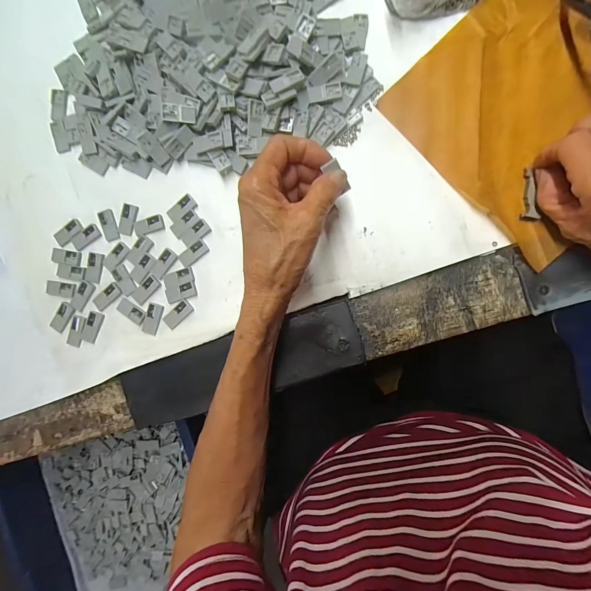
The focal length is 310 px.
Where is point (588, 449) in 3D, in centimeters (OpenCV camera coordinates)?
(31.4, 16.5, 32.9)

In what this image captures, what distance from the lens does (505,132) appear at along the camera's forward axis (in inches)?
10.18

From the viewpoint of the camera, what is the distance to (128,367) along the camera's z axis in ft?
0.912

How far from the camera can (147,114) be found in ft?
0.896

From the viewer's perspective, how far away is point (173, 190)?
0.930ft

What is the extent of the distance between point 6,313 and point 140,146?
34.9 centimetres

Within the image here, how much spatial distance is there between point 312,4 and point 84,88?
0.221 meters

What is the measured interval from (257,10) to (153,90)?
4.45 inches

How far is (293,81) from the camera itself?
0.837 feet

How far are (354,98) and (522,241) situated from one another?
0.604 feet

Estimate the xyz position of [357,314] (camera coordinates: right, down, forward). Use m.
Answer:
(0.054, 0.016, 0.268)

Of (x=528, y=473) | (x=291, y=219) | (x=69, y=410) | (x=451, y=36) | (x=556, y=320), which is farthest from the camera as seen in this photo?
(x=556, y=320)

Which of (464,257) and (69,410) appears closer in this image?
(464,257)

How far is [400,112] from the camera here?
0.872 ft

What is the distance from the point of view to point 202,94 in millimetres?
263

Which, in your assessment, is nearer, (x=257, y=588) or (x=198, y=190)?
(x=257, y=588)

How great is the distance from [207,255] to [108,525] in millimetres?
466

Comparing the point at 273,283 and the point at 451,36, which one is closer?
the point at 273,283

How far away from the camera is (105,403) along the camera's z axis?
0.294 meters

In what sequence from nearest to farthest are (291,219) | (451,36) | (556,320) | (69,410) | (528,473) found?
(291,219)
(528,473)
(451,36)
(69,410)
(556,320)

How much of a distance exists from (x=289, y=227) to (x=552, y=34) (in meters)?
0.286

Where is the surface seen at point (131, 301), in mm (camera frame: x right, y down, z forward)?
(-153, 6, 285)

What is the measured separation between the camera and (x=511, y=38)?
25.8cm
